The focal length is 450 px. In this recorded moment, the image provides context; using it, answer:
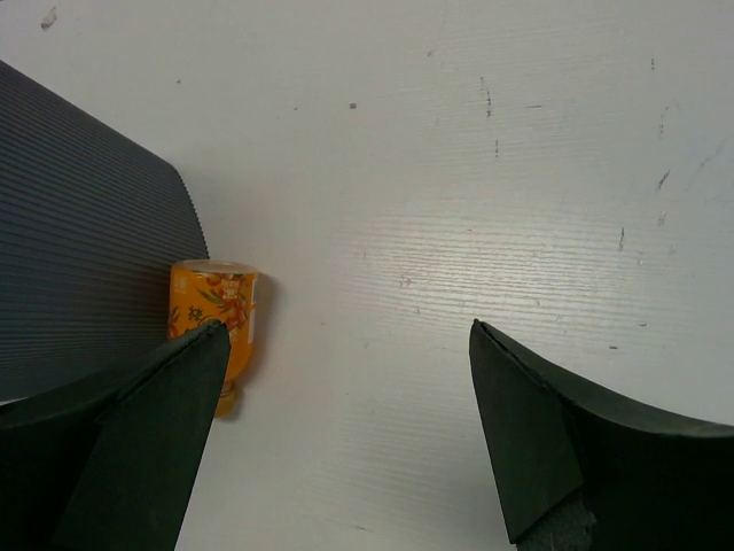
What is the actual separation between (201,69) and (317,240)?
0.769 feet

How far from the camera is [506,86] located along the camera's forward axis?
0.328m

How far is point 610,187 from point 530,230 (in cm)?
5.6

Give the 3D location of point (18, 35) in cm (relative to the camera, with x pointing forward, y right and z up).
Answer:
(58.4, -45.7, 32.4)

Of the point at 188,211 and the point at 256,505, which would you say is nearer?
the point at 256,505

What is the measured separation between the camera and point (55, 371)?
331 millimetres

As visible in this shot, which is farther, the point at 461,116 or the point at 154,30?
the point at 154,30

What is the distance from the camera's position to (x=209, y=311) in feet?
1.044

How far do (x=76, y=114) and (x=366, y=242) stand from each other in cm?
23.7

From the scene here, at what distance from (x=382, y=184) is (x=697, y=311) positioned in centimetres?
22.5

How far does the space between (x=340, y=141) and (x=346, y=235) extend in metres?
0.082

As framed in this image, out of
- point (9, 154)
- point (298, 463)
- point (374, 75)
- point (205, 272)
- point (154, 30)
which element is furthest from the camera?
point (154, 30)

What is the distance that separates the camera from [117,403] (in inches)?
3.31

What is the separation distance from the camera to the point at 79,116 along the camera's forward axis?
33.4 centimetres

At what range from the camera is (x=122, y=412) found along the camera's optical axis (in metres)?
0.086

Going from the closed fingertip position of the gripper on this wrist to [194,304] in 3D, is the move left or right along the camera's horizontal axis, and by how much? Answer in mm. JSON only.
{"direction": "left", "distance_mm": 116}

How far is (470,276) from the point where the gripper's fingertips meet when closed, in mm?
186

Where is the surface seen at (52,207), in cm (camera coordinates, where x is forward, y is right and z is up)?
(26.7, -18.9, 4.5)

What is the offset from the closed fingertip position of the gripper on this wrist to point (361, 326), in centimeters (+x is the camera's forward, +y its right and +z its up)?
(19.2, 0.2, -1.7)

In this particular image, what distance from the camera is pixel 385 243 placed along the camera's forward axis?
1.130 ft

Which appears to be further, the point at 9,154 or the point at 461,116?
the point at 461,116

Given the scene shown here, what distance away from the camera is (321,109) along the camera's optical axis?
15.20 inches

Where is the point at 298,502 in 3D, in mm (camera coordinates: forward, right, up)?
(338, -52, -166)

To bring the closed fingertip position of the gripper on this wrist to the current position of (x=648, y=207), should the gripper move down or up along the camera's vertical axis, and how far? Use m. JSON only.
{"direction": "up", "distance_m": 0.064}

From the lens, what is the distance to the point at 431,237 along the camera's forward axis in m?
0.331

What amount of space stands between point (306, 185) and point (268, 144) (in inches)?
2.37

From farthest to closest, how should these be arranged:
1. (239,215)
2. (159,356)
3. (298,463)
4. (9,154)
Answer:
(239,215), (298,463), (9,154), (159,356)
